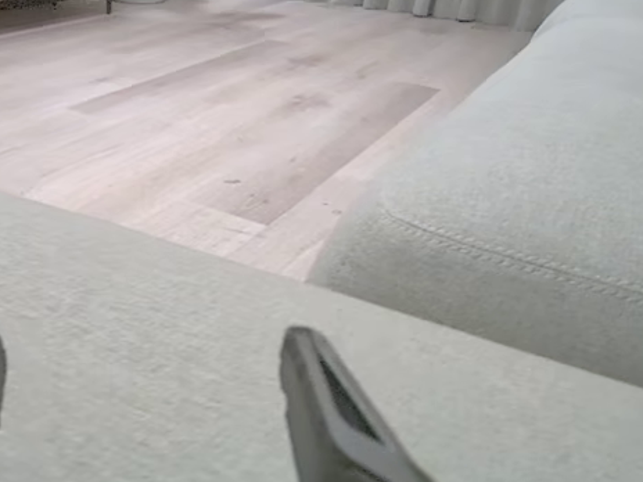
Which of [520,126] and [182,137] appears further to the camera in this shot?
[182,137]

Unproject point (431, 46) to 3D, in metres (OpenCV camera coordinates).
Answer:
(0.396, -0.741, 2.894)

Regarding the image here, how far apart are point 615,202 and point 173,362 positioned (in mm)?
380

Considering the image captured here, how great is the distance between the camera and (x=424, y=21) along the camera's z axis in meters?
3.363

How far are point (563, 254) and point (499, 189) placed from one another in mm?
74

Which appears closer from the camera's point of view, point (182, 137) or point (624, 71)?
point (624, 71)

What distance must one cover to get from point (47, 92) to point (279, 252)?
1036 mm

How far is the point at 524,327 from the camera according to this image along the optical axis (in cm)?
46.6

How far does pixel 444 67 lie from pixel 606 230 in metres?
2.177

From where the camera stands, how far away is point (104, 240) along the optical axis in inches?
13.47

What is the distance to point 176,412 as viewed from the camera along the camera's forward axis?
213 millimetres

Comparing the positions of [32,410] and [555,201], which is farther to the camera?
[555,201]

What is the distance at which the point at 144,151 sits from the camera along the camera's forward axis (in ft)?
4.903

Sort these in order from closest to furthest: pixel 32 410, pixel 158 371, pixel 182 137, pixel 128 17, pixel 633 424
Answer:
pixel 32 410, pixel 158 371, pixel 633 424, pixel 182 137, pixel 128 17

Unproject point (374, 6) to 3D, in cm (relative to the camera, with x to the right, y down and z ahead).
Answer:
(23.1, -112.9, 358.7)

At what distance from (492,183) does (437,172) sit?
4.3 cm

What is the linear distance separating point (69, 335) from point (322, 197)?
1.157m

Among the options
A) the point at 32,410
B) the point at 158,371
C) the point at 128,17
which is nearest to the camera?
the point at 32,410

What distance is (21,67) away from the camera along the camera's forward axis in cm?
198.8

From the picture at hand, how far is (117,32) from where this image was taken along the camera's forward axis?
256.3 centimetres

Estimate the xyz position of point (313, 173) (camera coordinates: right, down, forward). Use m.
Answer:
(-0.021, -0.139, 1.497)

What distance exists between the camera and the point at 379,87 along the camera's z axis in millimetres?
2204

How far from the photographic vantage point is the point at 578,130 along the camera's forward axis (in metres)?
0.645
